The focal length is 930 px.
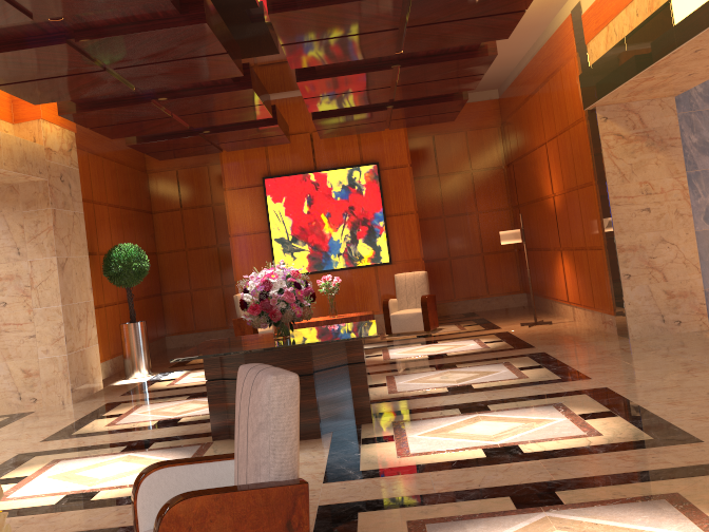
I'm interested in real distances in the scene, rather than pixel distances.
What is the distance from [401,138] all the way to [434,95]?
3.14 metres

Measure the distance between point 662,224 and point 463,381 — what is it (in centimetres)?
346

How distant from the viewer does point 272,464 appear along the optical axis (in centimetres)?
350

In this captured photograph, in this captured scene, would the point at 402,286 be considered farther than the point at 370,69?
Yes

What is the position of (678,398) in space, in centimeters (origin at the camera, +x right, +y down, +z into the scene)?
(241, 98, 722)

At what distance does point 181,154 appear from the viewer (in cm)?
1463

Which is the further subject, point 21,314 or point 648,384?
point 21,314

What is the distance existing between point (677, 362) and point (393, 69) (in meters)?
4.07

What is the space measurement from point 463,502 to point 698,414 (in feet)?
7.71

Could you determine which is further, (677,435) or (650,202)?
(650,202)

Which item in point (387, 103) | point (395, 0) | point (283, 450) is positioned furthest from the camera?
point (387, 103)

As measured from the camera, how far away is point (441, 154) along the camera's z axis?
59.1 ft

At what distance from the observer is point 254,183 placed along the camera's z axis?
15.9 meters

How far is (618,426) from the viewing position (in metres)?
6.48

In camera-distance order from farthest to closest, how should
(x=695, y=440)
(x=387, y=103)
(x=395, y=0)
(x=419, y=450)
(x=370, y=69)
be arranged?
(x=387, y=103) → (x=370, y=69) → (x=395, y=0) → (x=419, y=450) → (x=695, y=440)

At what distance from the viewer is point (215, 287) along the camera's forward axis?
59.5ft

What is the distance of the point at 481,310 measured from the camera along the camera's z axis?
18.1 metres

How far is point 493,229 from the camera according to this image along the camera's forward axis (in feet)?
59.1

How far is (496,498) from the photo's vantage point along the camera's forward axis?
5065mm

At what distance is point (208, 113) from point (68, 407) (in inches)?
152

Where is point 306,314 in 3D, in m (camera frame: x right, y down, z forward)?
(-0.40, 0.39, 7.75)

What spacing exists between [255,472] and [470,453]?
2.89m

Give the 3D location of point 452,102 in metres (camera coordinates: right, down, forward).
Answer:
(1.35, -2.26, 12.95)
